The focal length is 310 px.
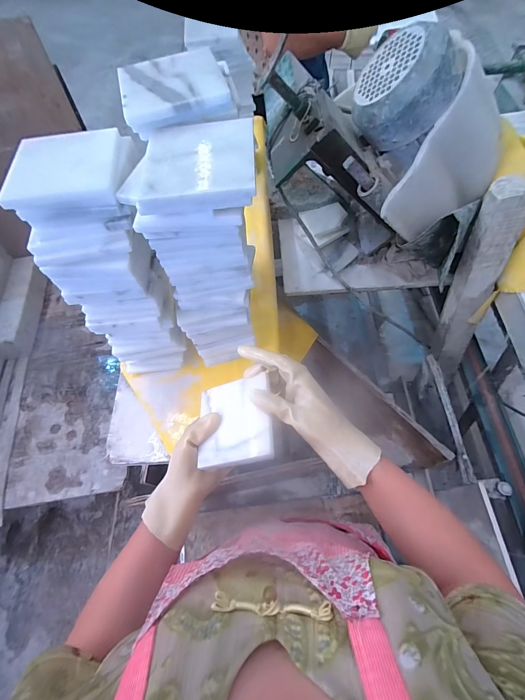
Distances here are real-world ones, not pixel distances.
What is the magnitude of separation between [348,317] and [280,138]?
1.050 metres

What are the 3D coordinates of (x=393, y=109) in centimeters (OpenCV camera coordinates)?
(19.5, -36.0, 47.0)

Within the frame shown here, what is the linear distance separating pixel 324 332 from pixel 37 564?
1.488 m

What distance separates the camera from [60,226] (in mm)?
317

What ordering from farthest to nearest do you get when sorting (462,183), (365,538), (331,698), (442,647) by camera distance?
(462,183)
(365,538)
(442,647)
(331,698)

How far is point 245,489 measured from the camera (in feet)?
4.037

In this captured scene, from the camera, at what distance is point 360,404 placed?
2.672 feet

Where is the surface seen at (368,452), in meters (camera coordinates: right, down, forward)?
(0.119, 0.115, 0.352)

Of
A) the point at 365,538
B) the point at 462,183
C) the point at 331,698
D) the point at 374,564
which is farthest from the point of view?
the point at 462,183

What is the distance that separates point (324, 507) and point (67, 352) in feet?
3.809

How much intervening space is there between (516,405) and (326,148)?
1370mm

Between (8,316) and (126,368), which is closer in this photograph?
(126,368)

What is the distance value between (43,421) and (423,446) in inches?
49.34

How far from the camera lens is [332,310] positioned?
1.575 meters

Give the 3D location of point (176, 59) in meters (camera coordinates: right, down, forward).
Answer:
(-0.091, -0.308, 0.333)

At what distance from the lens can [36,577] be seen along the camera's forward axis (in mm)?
1141

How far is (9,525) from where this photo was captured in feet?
4.008

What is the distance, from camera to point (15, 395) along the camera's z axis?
1.199 metres

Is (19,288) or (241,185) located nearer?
(241,185)

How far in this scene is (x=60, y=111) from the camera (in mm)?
1029

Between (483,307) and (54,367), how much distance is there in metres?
1.449

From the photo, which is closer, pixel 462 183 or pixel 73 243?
pixel 73 243

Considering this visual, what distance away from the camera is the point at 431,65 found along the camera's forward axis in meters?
0.433
